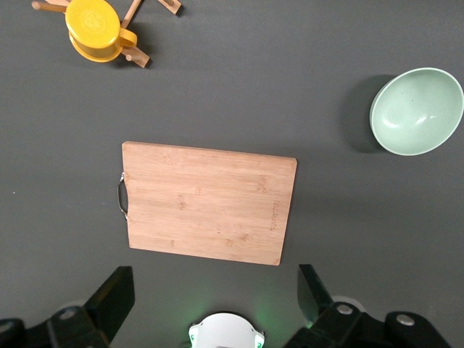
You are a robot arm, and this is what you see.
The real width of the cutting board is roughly 33.1cm.
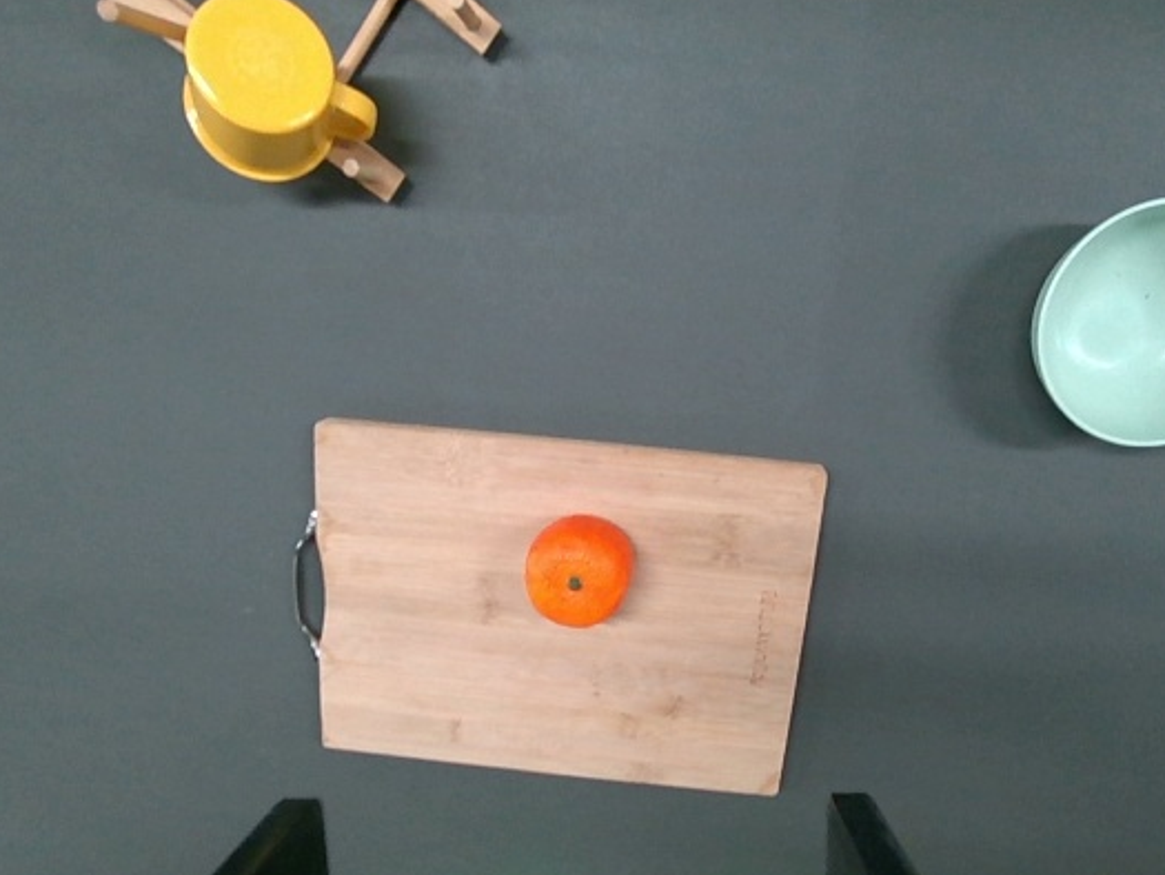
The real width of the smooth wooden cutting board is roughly 32.8cm.
